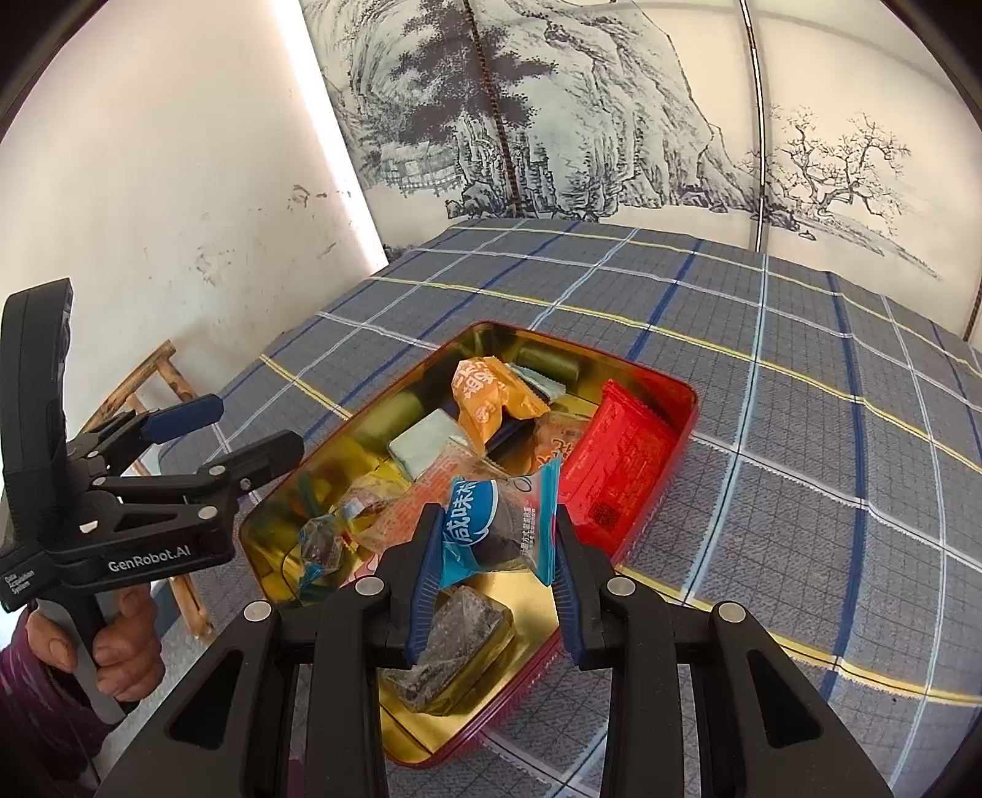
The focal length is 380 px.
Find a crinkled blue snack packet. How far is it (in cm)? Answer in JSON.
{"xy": [499, 522], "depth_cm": 10.5}
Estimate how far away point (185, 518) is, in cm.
8.5
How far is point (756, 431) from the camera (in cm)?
22.0
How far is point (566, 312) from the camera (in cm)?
36.6
